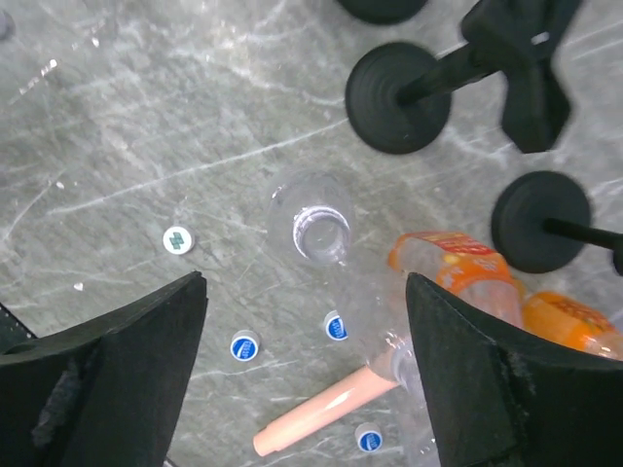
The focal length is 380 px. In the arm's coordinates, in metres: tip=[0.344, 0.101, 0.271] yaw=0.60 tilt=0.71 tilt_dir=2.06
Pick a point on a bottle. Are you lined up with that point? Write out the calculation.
Bottle: pixel (561, 320)
Going straight down, the gripper lands at: (299, 246)
Offset right in the picture ~ 0.269 m
Offset up in the picture ~ -0.113 m
Picture right, in the arm's axes = (cos(yaw), sin(yaw)) = (cos(0.60), sin(0.60)) = (0.825, 0.565)
Picture up, in the arm's axes = (-sin(yaw), cos(yaw)) = (-0.565, 0.825)
Move = offset right * picture right + offset up * picture up = 0.269 * (0.825, 0.565) + (-0.113) * (-0.565, 0.825) = (0.286, 0.059) m
Goal = tip + move = (0.344, 0.101) + (0.286, 0.059) = (0.630, 0.160) m
Length of the move = sqrt(0.286**2 + 0.059**2) = 0.292 m
Lined up (within 0.02 m)? 0.292 >= 0.02, so no
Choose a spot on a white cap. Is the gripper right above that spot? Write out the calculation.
White cap: pixel (178, 240)
Going straight down, the gripper lands at: (299, 246)
Offset right in the picture ~ -0.118 m
Offset up in the picture ~ -0.031 m
Picture right, in the arm's axes = (cos(yaw), sin(yaw)) = (cos(0.60), sin(0.60)) = (0.825, 0.565)
Picture up, in the arm's axes = (-sin(yaw), cos(yaw)) = (-0.565, 0.825)
Move = offset right * picture right + offset up * picture up = -0.118 * (0.825, 0.565) + (-0.031) * (-0.565, 0.825) = (-0.080, -0.092) m
Goal = tip + move = (0.344, 0.101) + (-0.080, -0.092) = (0.264, 0.009) m
Length of the move = sqrt((-0.080)**2 + (-0.092)**2) = 0.122 m
Lined up (within 0.02 m)? 0.122 >= 0.02, so no
